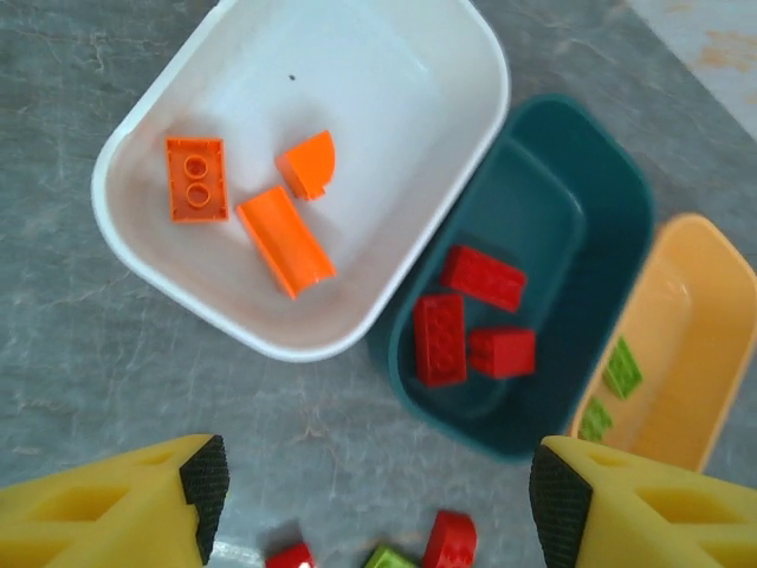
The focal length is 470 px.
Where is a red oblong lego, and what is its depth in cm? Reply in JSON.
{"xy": [477, 275], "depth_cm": 34.9}
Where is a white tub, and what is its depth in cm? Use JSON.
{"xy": [406, 79], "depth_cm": 33.4}
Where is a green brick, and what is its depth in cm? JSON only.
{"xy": [621, 375], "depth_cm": 42.7}
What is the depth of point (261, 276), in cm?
30.4
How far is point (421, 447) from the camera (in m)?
0.365
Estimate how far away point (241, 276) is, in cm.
29.9
